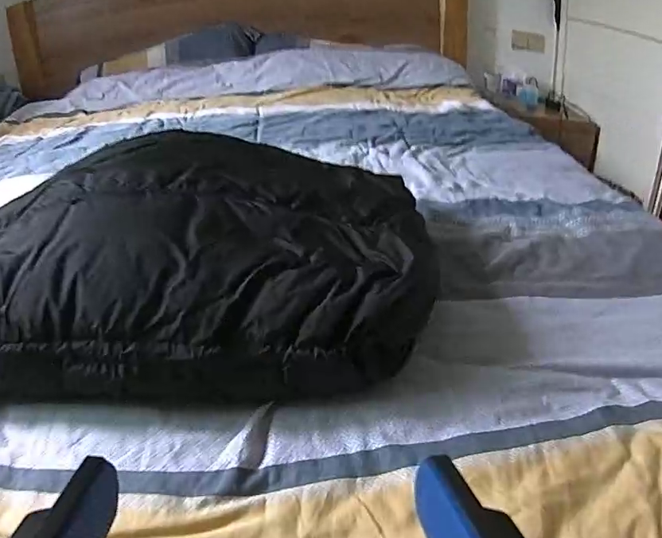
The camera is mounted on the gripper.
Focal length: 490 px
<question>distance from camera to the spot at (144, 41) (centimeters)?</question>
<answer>168.8 cm</answer>
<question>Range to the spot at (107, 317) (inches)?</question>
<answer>13.8 in</answer>
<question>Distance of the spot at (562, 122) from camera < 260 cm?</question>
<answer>yes</answer>
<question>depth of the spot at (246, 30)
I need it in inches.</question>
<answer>67.6 in</answer>
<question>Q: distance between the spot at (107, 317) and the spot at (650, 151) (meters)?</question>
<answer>1.801 m</answer>
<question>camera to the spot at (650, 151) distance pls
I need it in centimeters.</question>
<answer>145.7 cm</answer>
